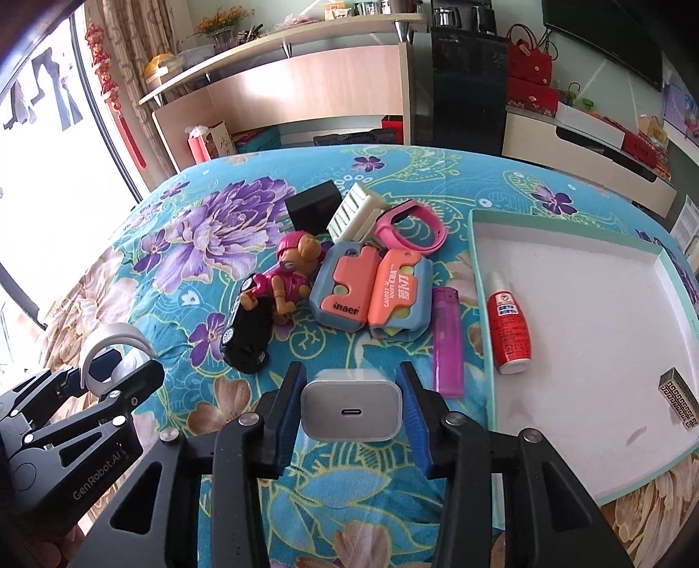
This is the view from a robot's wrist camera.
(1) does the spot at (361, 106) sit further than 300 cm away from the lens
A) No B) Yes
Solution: A)
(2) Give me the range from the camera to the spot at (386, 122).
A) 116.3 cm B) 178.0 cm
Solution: A)
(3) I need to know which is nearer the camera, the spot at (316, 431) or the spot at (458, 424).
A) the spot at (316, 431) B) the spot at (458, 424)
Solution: B)
